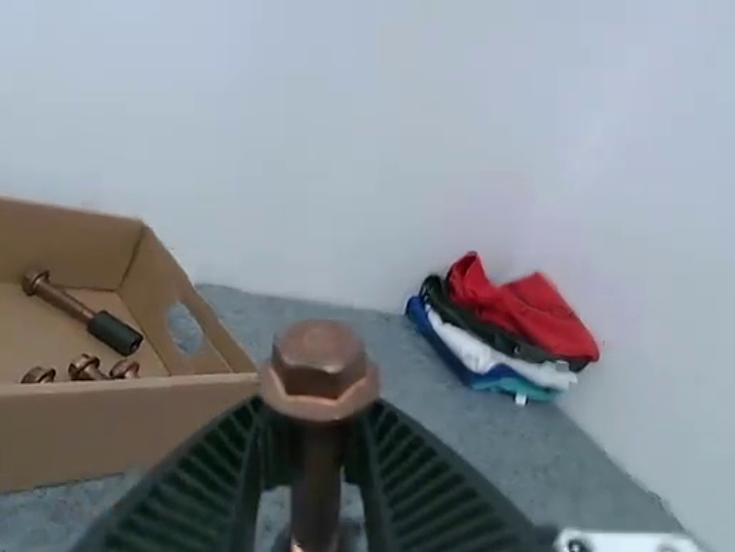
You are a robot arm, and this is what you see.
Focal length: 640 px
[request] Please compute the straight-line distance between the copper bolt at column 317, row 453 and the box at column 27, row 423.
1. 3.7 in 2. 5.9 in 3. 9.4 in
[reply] 3.
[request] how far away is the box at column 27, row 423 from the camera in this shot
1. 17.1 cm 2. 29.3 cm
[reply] 2.
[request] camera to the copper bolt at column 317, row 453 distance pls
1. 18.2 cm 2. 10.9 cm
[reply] 2.
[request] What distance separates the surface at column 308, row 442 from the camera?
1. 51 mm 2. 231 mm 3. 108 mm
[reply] 3.
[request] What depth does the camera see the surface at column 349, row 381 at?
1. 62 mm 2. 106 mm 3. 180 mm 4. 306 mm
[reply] 2.
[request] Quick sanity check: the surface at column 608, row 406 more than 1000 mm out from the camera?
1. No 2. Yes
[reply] 1.
